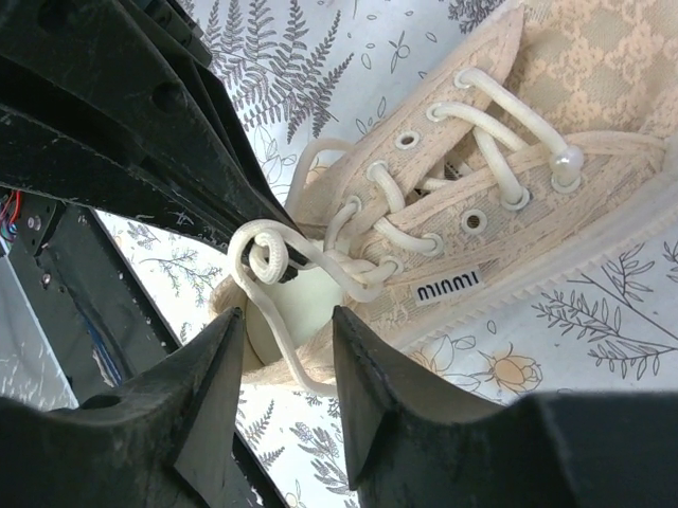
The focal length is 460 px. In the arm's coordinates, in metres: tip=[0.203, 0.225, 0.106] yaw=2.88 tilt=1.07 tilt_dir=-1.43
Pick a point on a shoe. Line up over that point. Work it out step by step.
Shoe: at (548, 150)
Spot straight below the gripper: (406, 304)
Offset right in the image ≈ 0.072 m
Offset up in the image ≈ 0.052 m
Image right, in the arm's axes = (cos(yaw), sin(yaw)) = (cos(2.88), sin(2.88)) = (-0.966, 0.259)
Image up, in the arm's axes = (-sin(yaw), cos(yaw)) = (-0.259, -0.966)
Move = offset right * image right + offset up * image up = 0.072 * (-0.966, 0.259) + 0.052 * (-0.259, -0.966) = (-0.083, -0.032) m
Goal = tip + move = (0.203, 0.225) + (-0.083, -0.032) = (0.120, 0.193) m
Distance to move = sqrt((-0.083)^2 + (-0.032)^2) = 0.089 m
Already lined up (within 0.02 m)? 0.089 >= 0.02, so no
